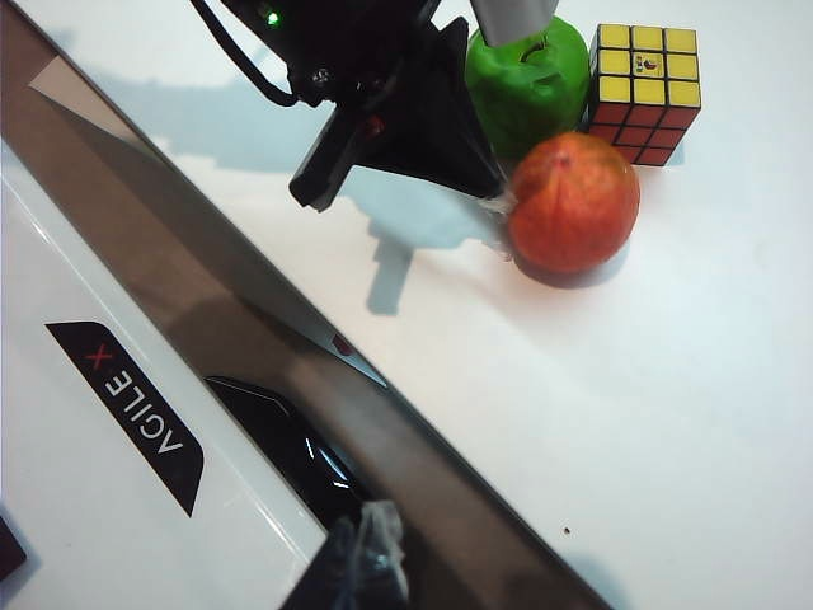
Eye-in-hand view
In the camera's picture, would you move the gripper up or down to point at the cube at column 644, row 73?
=> up
How far does the hand need to go straight ahead to be even with the cube at column 644, row 73?
=> approximately 28.9 centimetres
What left-right shift would put the TCP in line with the cube at column 644, row 73?
=> 13.4 centimetres right
